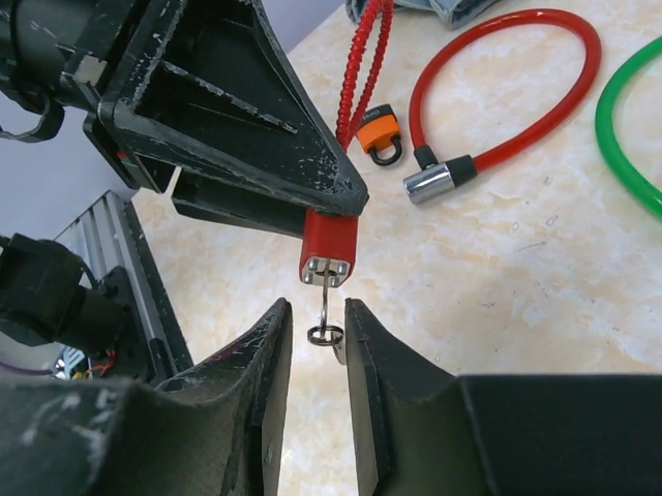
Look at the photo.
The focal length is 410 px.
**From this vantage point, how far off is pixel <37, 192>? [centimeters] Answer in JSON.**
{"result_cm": 63.5}

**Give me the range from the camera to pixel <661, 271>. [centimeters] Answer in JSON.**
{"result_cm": 25.2}

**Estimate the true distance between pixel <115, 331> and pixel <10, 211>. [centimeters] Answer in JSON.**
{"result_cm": 35.8}

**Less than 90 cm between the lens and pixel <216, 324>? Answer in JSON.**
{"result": true}

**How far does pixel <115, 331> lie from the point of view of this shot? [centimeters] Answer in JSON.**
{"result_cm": 44.3}

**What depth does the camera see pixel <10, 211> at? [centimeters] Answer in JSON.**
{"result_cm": 63.0}

